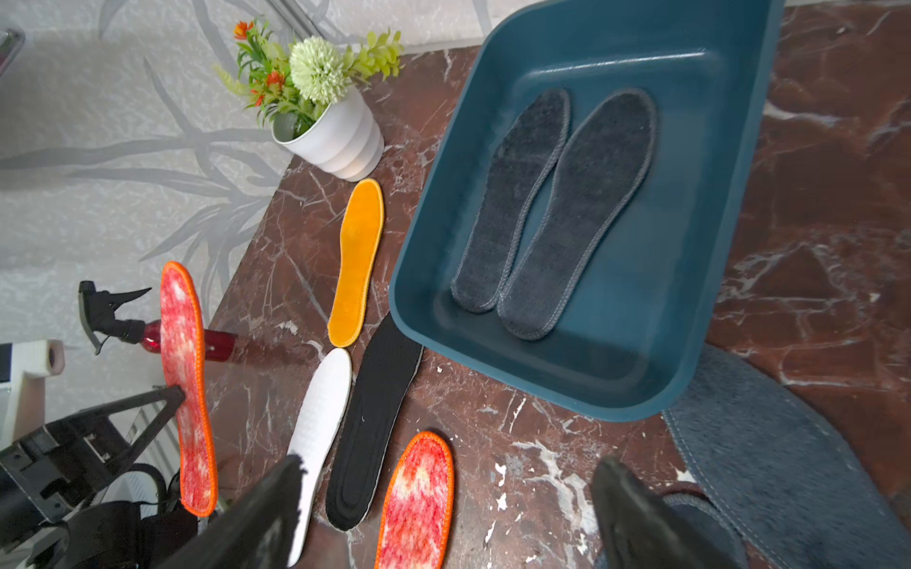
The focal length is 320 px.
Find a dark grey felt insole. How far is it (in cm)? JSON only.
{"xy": [605, 159], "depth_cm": 31.1}
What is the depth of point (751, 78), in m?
0.225
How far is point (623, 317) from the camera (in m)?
0.274
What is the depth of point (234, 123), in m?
0.610
